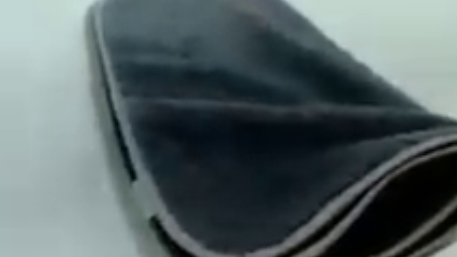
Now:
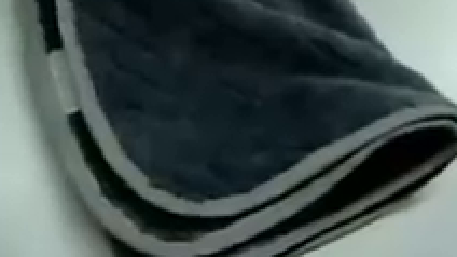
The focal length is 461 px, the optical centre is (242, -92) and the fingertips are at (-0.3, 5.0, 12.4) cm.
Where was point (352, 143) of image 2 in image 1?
[364, 185]
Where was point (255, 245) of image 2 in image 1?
out of view
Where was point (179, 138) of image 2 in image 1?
[225, 214]
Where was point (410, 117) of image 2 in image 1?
[415, 152]
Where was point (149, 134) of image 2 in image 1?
[202, 216]
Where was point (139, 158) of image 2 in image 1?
[195, 233]
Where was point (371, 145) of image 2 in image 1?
[380, 183]
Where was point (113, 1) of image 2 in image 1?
[169, 137]
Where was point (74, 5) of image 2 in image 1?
[140, 147]
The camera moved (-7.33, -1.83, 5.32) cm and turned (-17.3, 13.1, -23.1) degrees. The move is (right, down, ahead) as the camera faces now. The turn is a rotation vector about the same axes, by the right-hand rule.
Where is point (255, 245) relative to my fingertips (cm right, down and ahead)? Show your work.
Same point in image 1: out of view, so can't triangulate
Estimated depth ≈ 13.1 cm
Right of the camera ≈ 0.4 cm
Down from the camera ≈ 11.9 cm
Offset = (right, down, depth) − fingertips = (0.4, 11.9, 13.1) − (-0.3, 5.0, 12.4) = (0.7, 6.9, 0.7) cm
Between the fingers? no
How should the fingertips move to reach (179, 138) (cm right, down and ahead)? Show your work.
Same point in image 1: (225, 214)
Lens distortion: too large to triangulate
Estimated depth ≈ 14.8 cm
Right of the camera ≈ -2.3 cm
Down from the camera ≈ 8.1 cm
Offset = (right, down, depth) − fingertips = (-2.3, 8.1, 14.8) − (-0.3, 5.0, 12.4) = (-2.0, 3.1, 2.4) cm
Between the fingers? no
